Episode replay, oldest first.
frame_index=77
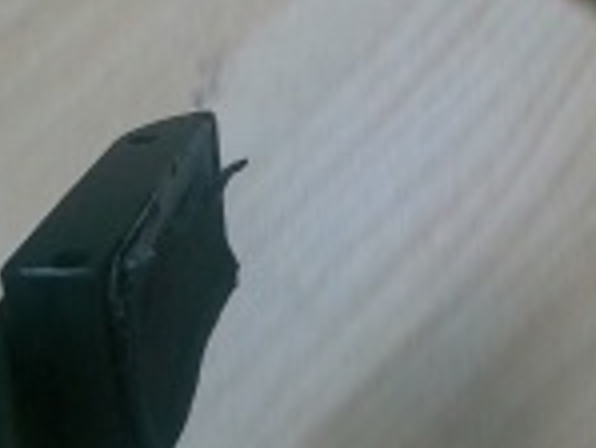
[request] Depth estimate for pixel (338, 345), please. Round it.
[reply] Approximately 14 centimetres.
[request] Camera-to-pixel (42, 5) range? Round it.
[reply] Roughly 18 centimetres from the viewpoint.
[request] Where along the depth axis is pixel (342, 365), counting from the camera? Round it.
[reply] About 14 centimetres from the camera.
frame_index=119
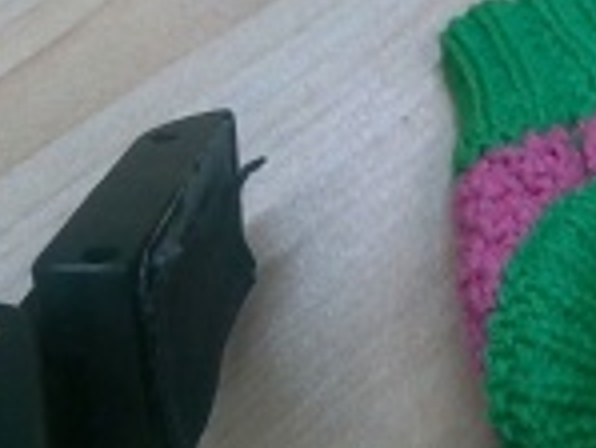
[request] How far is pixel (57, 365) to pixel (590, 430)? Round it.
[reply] Best guess: 5 centimetres.
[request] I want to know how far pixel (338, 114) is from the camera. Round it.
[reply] Approximately 12 centimetres.
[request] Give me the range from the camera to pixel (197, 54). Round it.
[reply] Looks like 12 centimetres.
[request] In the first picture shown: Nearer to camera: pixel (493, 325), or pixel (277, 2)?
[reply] Pixel (493, 325) is closer to the camera.
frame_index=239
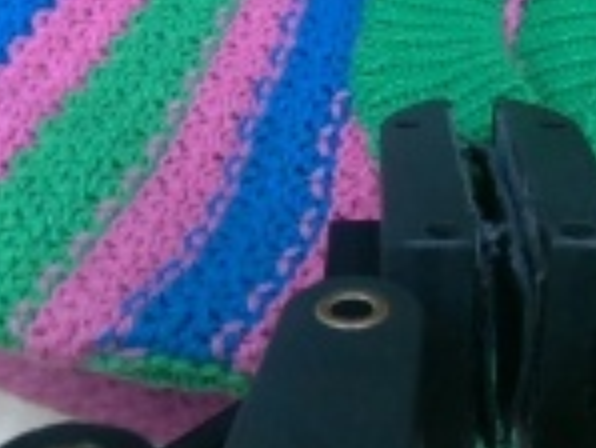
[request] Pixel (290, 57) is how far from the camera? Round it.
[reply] I'd estimate 14 centimetres.
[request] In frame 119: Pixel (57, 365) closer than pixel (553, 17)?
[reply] Yes.
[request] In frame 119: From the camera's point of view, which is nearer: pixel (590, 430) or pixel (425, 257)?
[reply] Pixel (590, 430) is closest.
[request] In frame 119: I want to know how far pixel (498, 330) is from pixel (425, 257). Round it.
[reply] ~2 centimetres
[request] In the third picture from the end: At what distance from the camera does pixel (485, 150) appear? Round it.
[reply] Depth: 16 centimetres.
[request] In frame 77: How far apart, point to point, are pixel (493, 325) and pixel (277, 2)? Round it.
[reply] My estimate is 8 centimetres.
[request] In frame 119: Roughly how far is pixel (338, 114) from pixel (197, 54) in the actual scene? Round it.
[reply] Just about 2 centimetres.
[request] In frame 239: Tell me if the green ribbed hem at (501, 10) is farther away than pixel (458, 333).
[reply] Yes.
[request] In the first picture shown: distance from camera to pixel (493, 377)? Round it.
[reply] Approximately 14 centimetres.
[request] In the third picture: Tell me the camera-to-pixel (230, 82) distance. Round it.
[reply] That's 14 centimetres.
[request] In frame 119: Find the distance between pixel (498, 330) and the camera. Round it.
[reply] It's roughly 9 centimetres from the lens.
